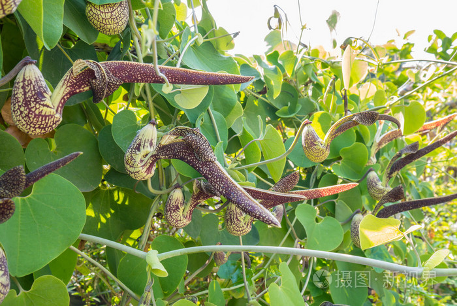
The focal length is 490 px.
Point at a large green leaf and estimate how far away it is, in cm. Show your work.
Location: (67, 146)
Edges: (31, 141), (102, 169)
Size in pixels = √((102 - 31)² + (169 - 141)²) = 76 px
Actual size ≈ 5.2 cm
Depth = focal length · actual size / size in pixels = 490 · 5.2 / 76 = 33.5 cm
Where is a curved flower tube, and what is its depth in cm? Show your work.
Location: (92, 78)
Edges: (12, 100), (251, 76)
Size in pixels = √((251 - 12)² + (100 - 76)²) = 240 px
Actual size ≈ 12.4 cm
Depth = focal length · actual size / size in pixels = 490 · 12.4 / 240 = 25.3 cm
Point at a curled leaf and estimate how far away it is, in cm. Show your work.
Location: (380, 231)
Edges: (359, 233), (421, 226)
Size in pixels = √((421 - 359)² + (233 - 226)²) = 62 px
Actual size ≈ 3.8 cm
Depth = focal length · actual size / size in pixels = 490 · 3.8 / 62 = 30.0 cm
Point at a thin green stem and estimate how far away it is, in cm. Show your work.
Location: (281, 155)
Edges: (237, 169), (305, 125)
Size in pixels = √((305 - 237)² + (169 - 125)²) = 81 px
Actual size ≈ 5.2 cm
Depth = focal length · actual size / size in pixels = 490 · 5.2 / 81 = 31.5 cm
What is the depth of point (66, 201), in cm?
26.4
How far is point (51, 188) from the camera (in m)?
0.265
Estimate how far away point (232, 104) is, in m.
0.363
